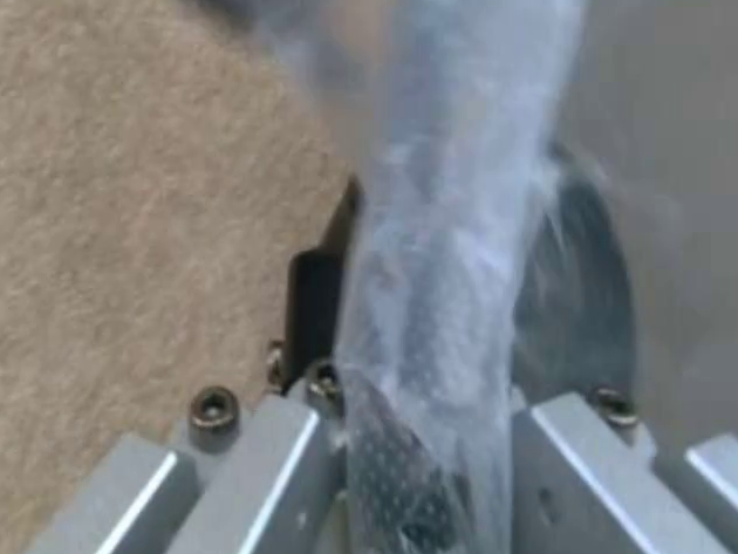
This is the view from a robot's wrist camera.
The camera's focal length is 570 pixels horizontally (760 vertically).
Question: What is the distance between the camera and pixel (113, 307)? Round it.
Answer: roughly 12 inches

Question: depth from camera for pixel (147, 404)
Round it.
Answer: roughly 12 inches

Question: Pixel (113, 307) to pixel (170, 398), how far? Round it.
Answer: roughly 2 inches

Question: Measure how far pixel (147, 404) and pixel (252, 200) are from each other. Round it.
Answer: roughly 4 inches

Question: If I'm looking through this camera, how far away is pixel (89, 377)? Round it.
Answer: roughly 11 inches

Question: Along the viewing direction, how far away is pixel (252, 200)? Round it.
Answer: roughly 12 inches

